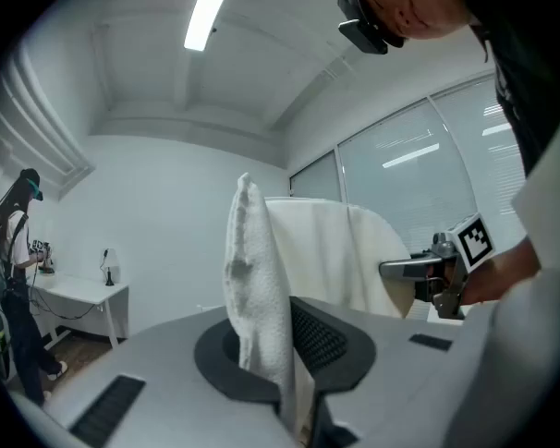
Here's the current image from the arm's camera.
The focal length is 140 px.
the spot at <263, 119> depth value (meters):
2.33
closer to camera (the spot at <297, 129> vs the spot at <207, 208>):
spot at <207, 208>
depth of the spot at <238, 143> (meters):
2.14
